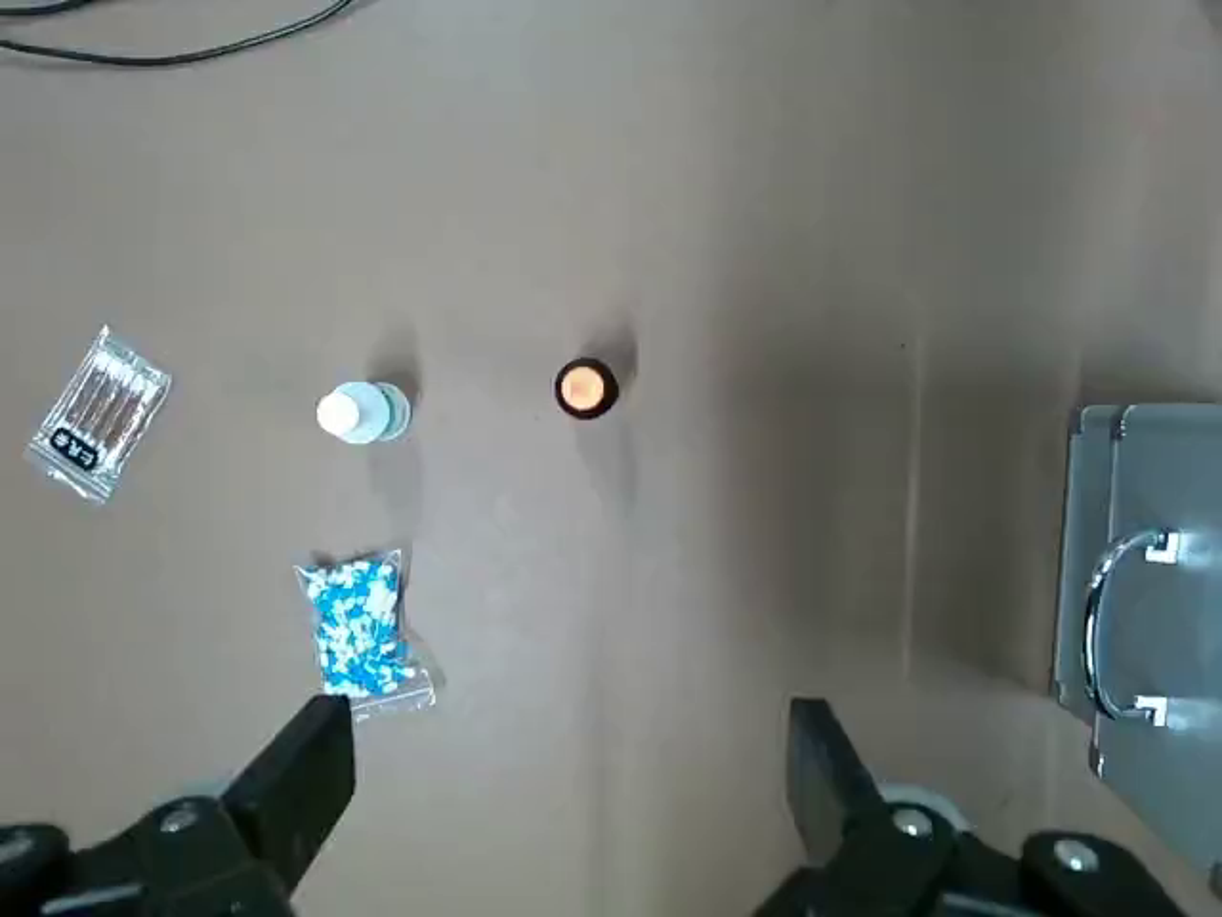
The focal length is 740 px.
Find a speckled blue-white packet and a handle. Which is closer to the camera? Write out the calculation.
Speckled blue-white packet: at (367, 660), depth ≈ 62.3 cm
Handle: at (1159, 543), depth ≈ 42.5 cm
Depths: 42.5 < 62.3
Closer to the camera: handle
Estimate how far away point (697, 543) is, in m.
0.613
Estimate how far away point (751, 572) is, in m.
0.614
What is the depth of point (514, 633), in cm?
62.4
